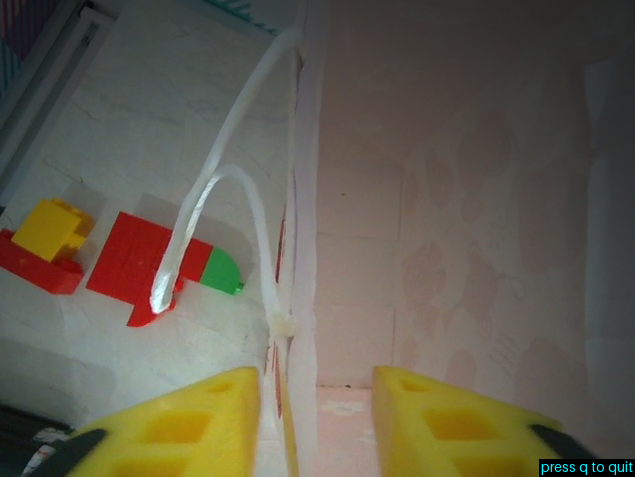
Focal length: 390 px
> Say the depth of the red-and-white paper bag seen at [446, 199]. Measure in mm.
266 mm.
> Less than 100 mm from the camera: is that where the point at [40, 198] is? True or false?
False.
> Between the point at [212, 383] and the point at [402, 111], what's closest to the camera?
The point at [212, 383].
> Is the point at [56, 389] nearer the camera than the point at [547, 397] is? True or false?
False.
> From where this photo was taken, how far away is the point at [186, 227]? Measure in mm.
332 mm.
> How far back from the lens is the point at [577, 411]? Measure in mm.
150 mm.
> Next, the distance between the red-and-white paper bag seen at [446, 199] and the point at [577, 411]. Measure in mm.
150 mm.
